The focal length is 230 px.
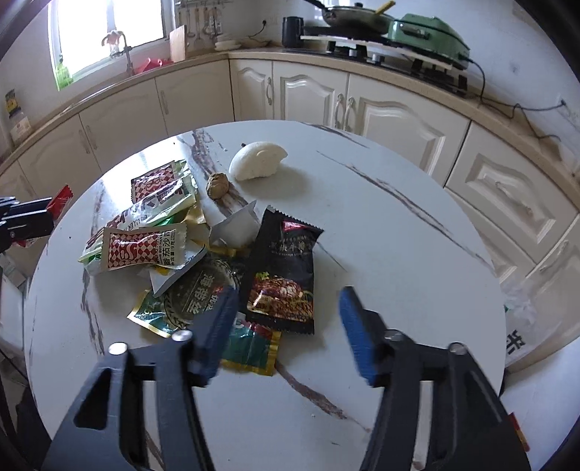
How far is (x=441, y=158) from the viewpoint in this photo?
0.521 m

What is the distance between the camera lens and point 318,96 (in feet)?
2.425

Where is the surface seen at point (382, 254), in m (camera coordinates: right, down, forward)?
(0.082, 0.017, 0.194)

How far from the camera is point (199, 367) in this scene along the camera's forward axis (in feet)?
0.205

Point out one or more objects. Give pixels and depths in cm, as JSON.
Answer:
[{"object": "round marble table", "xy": [382, 235], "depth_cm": 20.8}]

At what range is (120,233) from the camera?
0.158 meters

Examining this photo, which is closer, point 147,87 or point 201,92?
point 147,87

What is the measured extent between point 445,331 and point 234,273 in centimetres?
17.9

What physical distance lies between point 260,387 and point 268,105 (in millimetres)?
1132

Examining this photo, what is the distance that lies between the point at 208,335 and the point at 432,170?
706mm

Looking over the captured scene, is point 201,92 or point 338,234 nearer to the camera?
point 338,234

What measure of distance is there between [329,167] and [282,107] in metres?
0.809

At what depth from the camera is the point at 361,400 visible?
11.6 centimetres

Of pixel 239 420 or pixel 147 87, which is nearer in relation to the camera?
pixel 239 420

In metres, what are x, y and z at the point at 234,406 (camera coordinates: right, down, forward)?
(-0.034, 0.109, 0.113)

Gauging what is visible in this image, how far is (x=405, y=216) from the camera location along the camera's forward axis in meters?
0.226

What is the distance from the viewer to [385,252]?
0.195m

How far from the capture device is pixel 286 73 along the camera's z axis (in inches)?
30.63
